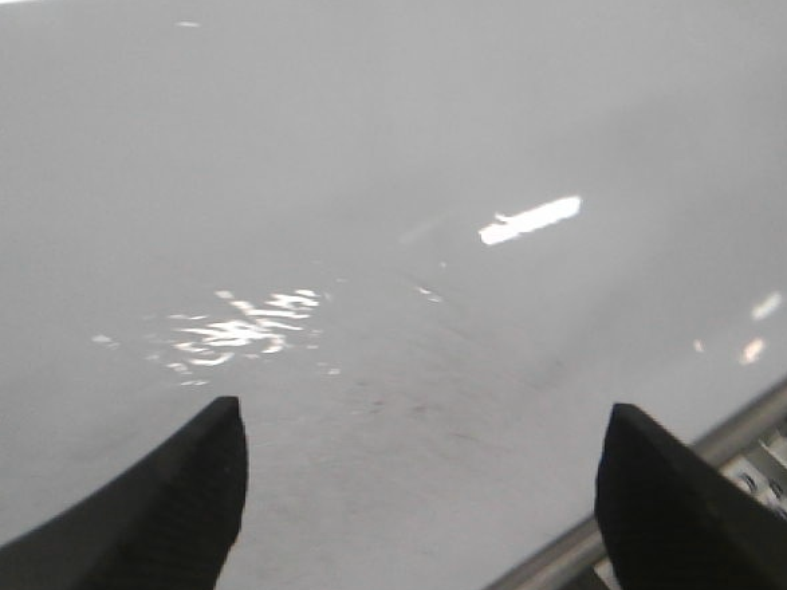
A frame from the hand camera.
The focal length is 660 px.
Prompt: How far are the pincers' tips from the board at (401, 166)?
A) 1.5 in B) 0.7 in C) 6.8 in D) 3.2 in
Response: C) 6.8 in

